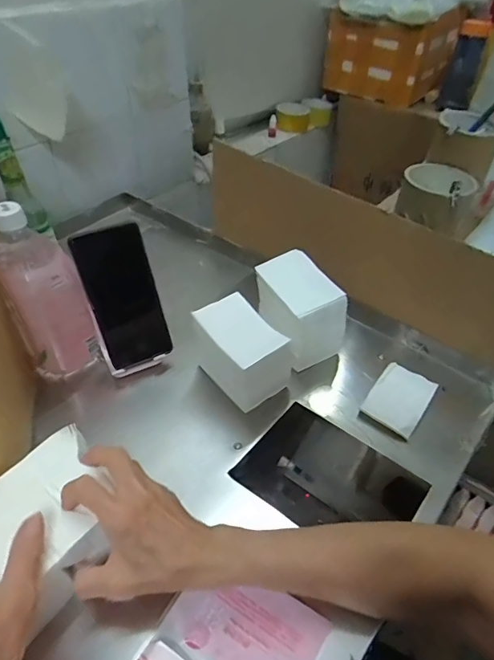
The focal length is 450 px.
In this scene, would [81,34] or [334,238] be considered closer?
[334,238]

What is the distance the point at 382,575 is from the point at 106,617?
0.23 meters

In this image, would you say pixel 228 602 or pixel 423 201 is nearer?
pixel 228 602

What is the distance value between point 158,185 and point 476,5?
2.888 feet

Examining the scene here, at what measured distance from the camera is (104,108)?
2.446 ft

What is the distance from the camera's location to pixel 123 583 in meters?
0.34

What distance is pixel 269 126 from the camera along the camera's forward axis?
1.19 metres

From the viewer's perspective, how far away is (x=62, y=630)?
14.53 inches

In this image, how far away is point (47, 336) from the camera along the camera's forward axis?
20.33 inches

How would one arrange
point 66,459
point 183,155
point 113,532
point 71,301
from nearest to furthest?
1. point 113,532
2. point 66,459
3. point 71,301
4. point 183,155

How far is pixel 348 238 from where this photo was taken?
0.58m

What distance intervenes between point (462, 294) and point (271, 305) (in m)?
0.22

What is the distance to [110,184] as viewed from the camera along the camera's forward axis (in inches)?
32.41

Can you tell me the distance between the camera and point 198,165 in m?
0.99

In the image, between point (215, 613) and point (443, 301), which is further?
point (443, 301)

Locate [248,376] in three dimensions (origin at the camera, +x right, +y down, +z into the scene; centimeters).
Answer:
(0.2, 5.7, 53.4)

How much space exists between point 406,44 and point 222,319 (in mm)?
904

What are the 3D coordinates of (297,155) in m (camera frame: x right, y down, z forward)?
(0.134, -0.450, 1.202)

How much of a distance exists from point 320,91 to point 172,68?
1.949 ft

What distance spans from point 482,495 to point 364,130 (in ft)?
3.22

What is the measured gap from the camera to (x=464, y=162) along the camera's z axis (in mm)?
662

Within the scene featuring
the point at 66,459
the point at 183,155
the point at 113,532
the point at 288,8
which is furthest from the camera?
the point at 288,8

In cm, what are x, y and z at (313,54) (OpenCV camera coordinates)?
(17.3, -71.1, 121.9)
